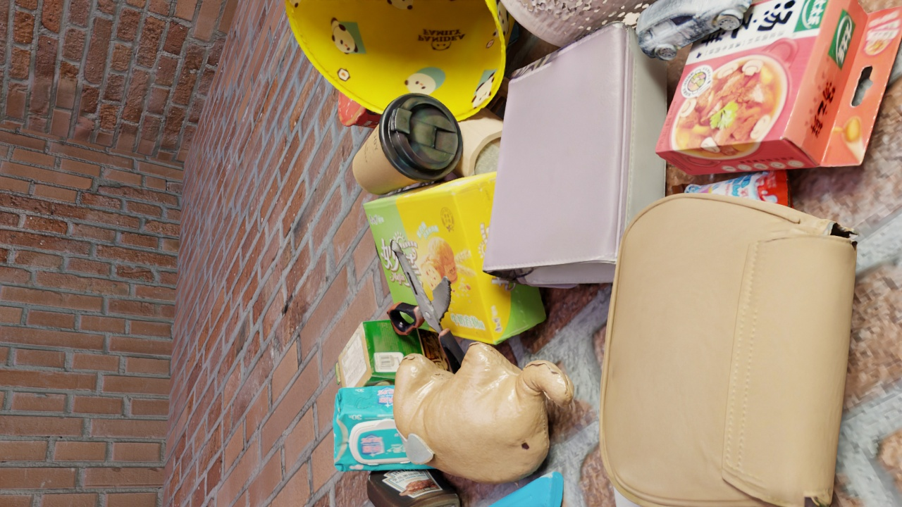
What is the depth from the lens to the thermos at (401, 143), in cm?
69.7
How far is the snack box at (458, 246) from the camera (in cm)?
69.7
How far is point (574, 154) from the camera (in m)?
0.512
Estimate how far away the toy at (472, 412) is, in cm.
61.4
